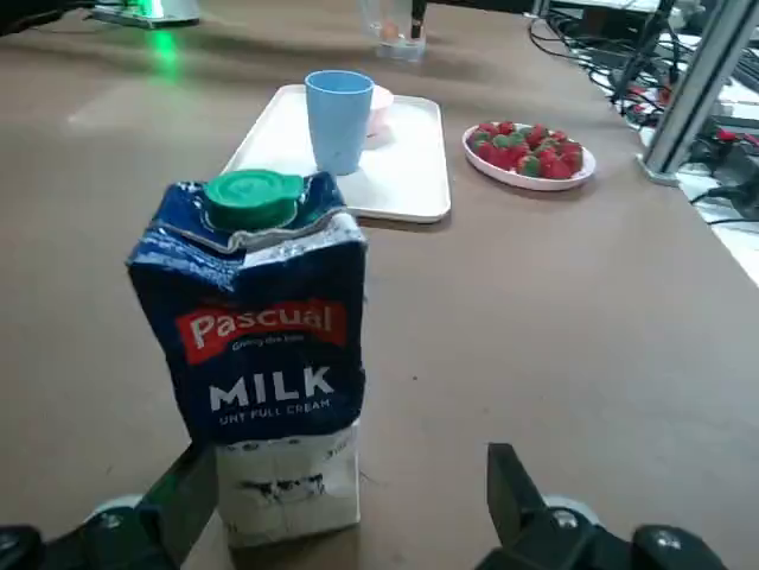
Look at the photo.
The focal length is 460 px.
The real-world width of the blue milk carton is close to 6.4 centimeters.
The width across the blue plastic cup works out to 6.7 centimeters.
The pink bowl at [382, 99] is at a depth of 68.0 centimeters.
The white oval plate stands 2.1 centimeters high.
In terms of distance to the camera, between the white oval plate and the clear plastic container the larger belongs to the clear plastic container.
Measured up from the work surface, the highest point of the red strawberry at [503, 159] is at 2.7 centimeters.
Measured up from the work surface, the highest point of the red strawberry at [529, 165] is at 2.9 centimeters.
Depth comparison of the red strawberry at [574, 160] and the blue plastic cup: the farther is the red strawberry.
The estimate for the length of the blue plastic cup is 12.2 centimeters.
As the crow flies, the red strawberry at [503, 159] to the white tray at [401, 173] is 13.8 centimeters.
